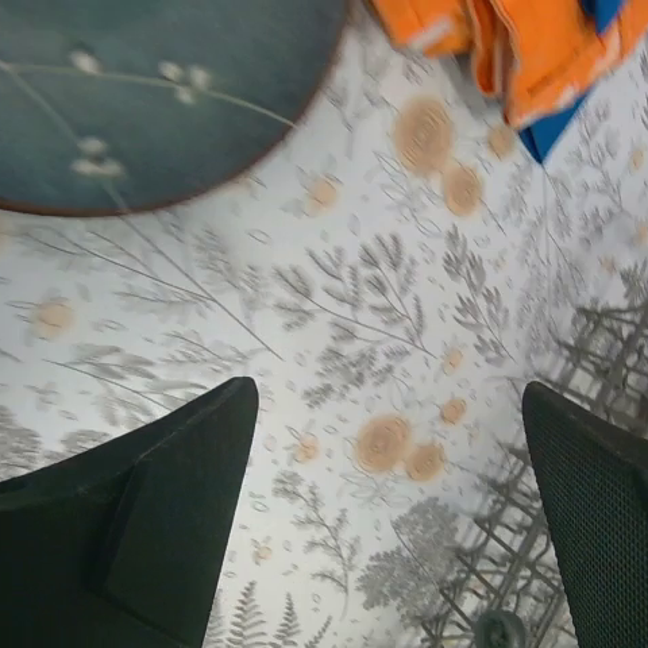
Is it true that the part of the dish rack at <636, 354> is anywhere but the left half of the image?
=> Yes.
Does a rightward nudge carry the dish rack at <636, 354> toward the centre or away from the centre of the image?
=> Away from the centre.
